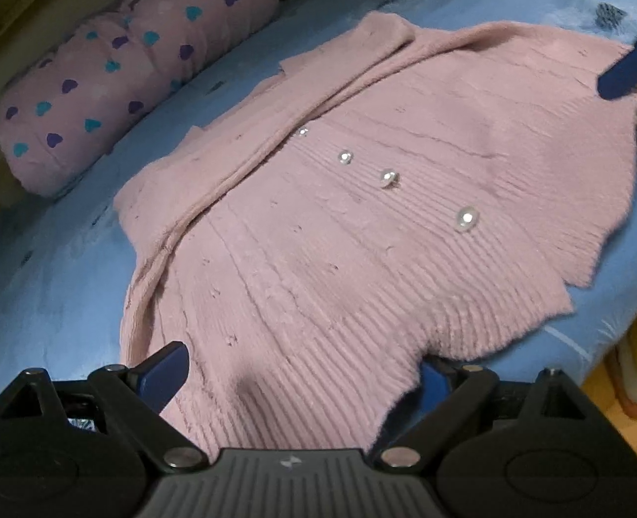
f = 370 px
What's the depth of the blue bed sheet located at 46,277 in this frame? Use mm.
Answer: 506 millimetres.
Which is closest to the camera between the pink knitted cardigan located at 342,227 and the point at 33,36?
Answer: The pink knitted cardigan located at 342,227.
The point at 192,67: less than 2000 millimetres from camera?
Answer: Yes.
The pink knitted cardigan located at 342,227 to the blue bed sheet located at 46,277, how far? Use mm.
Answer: 559 millimetres.
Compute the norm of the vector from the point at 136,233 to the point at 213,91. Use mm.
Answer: 423 millimetres.
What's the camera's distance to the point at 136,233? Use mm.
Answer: 358 millimetres.
